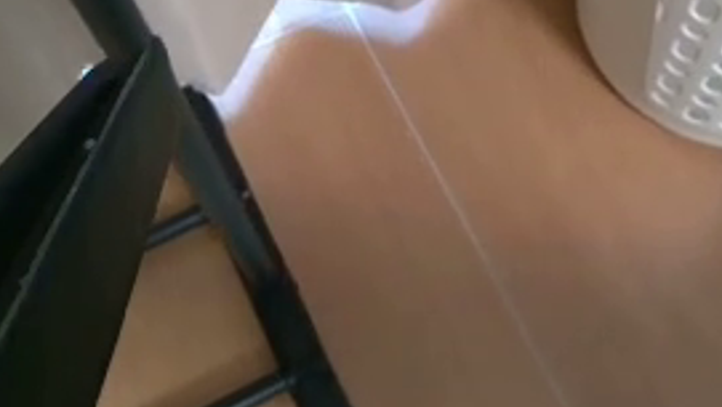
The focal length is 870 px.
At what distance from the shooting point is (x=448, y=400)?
741mm

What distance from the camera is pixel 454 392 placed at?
0.743 m

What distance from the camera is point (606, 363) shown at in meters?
0.741

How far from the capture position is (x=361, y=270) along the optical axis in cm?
78.7

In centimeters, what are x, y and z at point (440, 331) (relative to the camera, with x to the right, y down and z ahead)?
(7.1, 10.8, 76.3)

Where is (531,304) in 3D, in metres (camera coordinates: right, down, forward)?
(0.150, 0.087, 0.764)

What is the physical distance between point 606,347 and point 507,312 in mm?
88

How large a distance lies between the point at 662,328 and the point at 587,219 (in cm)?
11.5

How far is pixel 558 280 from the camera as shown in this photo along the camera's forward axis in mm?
770

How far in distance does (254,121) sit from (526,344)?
32.9 cm

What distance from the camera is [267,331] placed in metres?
0.748

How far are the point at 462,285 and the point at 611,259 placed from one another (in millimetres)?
136

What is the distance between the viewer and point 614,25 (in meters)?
0.725

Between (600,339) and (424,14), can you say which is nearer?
(600,339)

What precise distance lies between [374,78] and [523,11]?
0.171m

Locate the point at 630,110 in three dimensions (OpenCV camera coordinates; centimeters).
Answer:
(26.2, -9.1, 82.5)

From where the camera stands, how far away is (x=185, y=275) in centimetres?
79.6

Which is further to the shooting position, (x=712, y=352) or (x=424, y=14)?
(x=424, y=14)

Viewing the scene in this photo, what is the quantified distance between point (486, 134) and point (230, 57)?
0.818 feet

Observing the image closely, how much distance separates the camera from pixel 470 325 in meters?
0.761
